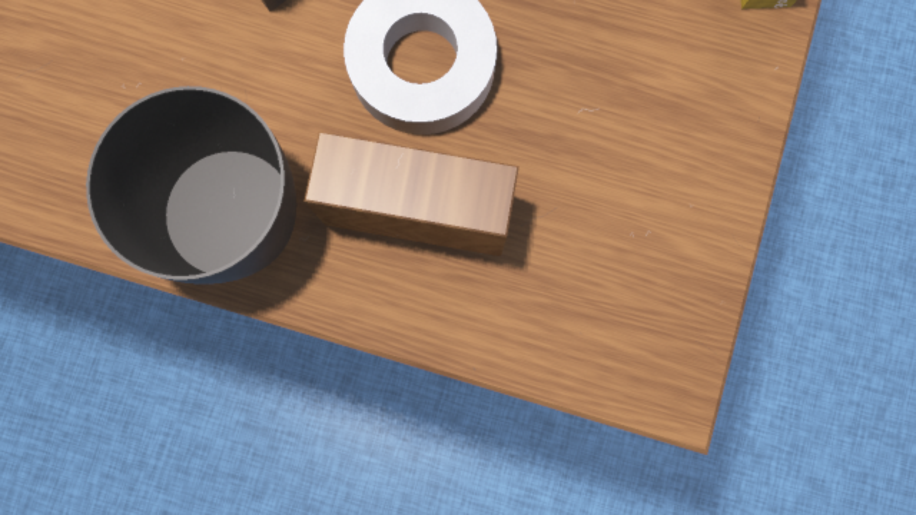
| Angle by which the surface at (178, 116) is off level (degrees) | 85 |
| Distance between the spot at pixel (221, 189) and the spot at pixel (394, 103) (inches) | 3.3 |
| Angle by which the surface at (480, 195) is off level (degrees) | 0 |
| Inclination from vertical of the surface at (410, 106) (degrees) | 90 |
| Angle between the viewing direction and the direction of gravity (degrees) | 8 |
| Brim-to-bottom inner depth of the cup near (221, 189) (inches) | 2.3 |
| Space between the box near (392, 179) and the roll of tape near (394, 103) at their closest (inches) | 0.8 |
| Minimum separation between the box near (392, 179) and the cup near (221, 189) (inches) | 0.2 |
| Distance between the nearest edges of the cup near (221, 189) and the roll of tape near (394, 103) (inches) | 1.7 |
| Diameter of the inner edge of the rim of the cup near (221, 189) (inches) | 2.7 |
